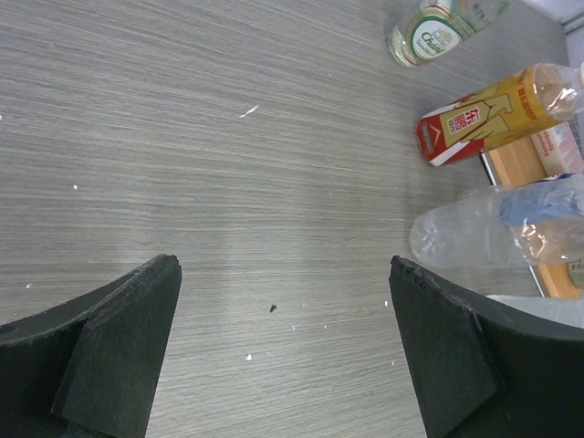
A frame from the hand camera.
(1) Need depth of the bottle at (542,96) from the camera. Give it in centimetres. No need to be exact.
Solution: ~32 cm
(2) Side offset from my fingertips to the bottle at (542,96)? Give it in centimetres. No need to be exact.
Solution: right: 23 cm
